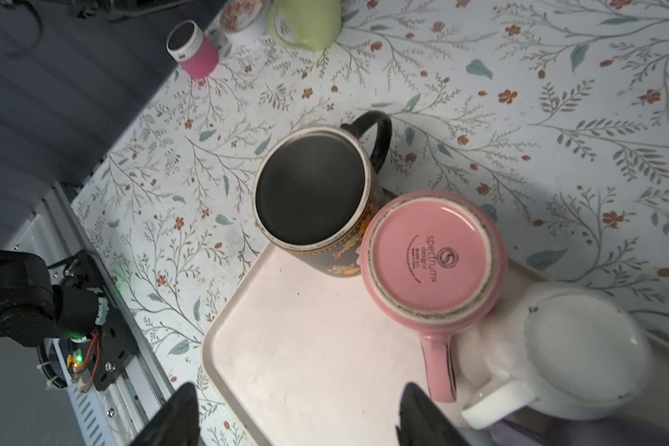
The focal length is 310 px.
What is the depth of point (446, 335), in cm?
19.1
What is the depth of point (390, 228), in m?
0.211
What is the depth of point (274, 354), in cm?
33.2
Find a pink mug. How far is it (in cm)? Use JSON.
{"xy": [435, 263], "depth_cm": 19.6}
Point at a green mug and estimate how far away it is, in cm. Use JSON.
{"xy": [316, 6], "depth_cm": 38.5}
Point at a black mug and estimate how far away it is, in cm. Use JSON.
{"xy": [316, 190], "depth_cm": 24.7}
